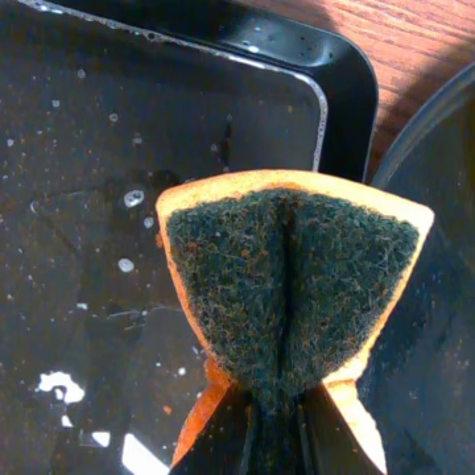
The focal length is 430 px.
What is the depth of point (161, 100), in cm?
19.3
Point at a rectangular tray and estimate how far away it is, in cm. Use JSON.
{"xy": [96, 100], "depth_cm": 18.5}
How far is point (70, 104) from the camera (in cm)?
18.2
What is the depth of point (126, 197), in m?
0.193
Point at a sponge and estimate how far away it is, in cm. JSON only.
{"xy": [293, 243], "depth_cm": 8.4}
